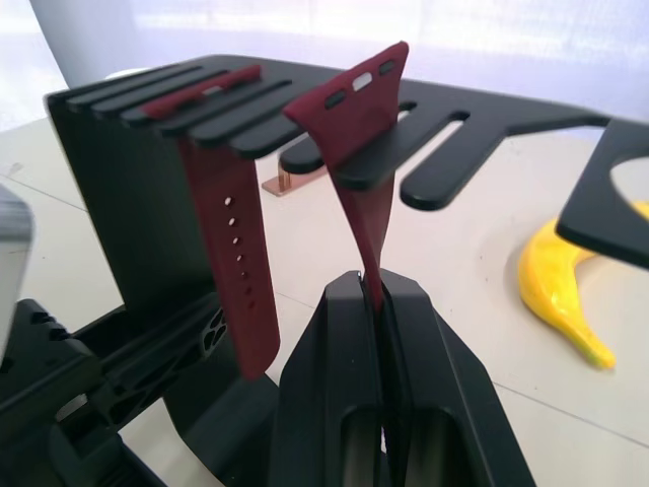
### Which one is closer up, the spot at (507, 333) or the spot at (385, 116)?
the spot at (385, 116)

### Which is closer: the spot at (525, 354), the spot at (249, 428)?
the spot at (249, 428)

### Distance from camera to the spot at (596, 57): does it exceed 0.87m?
no

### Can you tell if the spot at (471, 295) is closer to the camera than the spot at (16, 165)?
yes

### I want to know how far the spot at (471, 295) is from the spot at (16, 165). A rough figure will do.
0.50m

